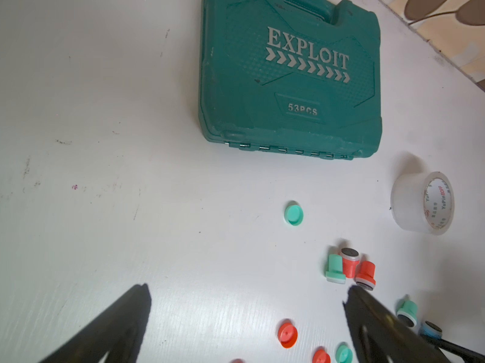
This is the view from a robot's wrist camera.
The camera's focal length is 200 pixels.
The sideways correction needed to align the end effector with the green case at (289,95) is 1.8 inches to the right.
The end effector reaches the red cap at (288,331) with its fingertips after moving 2.1 inches to the right, 7.9 inches down and 3.7 inches forward.
Counting only the direction the gripper points, the green case at (289,95) is ahead of the jaw tips by 7.1 inches.
To grasp the teal cap at (294,212), the jaws have to slide right.
The teal cap at (294,212) is at a depth of 11.1 inches.
